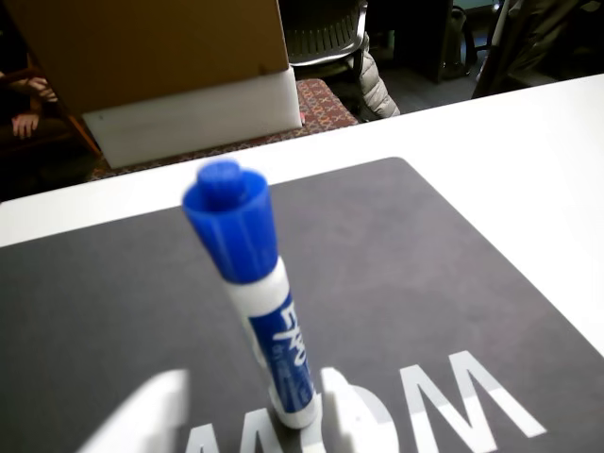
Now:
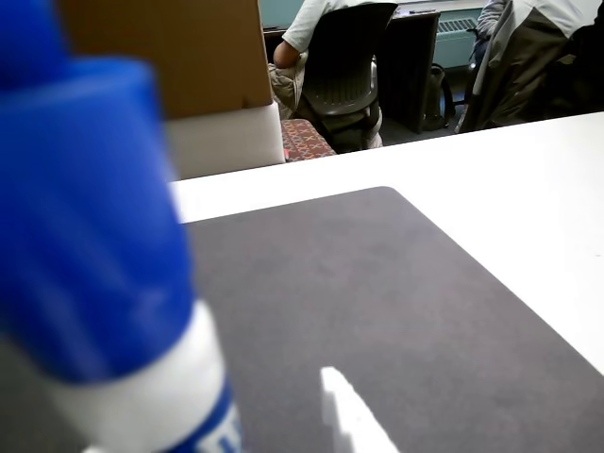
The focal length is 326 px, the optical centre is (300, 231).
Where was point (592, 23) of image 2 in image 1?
out of view
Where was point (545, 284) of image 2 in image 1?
[521, 238]
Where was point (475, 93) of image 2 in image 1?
[494, 44]
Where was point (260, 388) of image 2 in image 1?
[302, 314]
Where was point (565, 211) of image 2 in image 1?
[551, 176]
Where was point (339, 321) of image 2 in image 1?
[357, 269]
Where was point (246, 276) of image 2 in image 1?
[283, 237]
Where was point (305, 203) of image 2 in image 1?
[326, 174]
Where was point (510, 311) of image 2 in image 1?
[488, 259]
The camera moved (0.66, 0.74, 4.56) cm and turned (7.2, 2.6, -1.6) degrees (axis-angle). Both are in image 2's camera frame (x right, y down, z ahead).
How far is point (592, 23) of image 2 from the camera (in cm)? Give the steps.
In image 1: out of view, so can't triangulate
Estimated depth ≈ 84.3 cm
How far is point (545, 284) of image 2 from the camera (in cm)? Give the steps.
In image 1: (521, 238)
Lens distortion: small
Without the rotation = (521, 238) rotated by (-7.2, -2.6, 1.6) degrees = (502, 284)
Disparity in x = 502 − 545 = -43 px
Pixels from centre = 502 − 300 = 202 px
Depth = (focal length × move right − pixels from centre × move ahead) / disparity = (326 × 0.66 − 202 × 4.56) / (-43) = (215.16 − 921.12) / (-43) = -705.96 / (-43) = 16.4 cm
